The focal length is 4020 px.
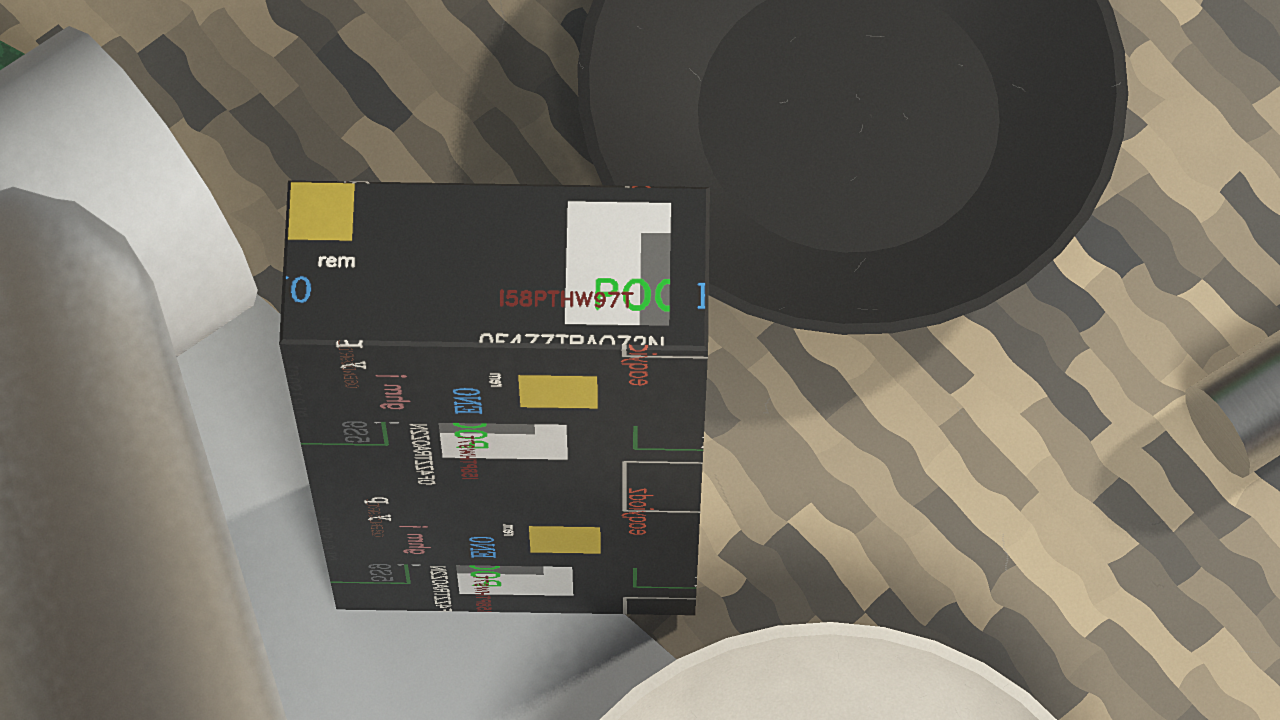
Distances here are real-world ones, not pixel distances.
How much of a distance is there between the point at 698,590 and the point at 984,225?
4.77 inches

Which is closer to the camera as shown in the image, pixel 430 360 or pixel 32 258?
pixel 32 258

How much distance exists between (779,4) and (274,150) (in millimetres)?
138

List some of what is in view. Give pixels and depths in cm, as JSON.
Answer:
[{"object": "box", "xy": [501, 391], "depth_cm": 85.8}]

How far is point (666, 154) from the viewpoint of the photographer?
1038 millimetres

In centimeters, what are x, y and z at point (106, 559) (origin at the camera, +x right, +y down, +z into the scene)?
(-7.9, 2.9, 59.4)

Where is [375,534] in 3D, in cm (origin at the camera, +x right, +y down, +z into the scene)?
(-6.2, 4.1, 94.6)

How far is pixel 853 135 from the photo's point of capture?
1047 millimetres

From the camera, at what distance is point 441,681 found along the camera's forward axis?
99.3cm

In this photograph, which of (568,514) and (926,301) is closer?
(568,514)

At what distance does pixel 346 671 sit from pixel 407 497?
8.7 centimetres

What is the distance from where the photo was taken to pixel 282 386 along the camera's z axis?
3.351 feet

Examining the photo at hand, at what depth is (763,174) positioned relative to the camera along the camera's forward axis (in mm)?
1043

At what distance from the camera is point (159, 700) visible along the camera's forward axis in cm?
55.9

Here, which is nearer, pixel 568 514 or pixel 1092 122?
pixel 568 514

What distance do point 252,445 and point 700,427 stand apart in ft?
0.58

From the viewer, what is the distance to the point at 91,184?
28.36 inches

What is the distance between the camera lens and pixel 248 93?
3.462 ft
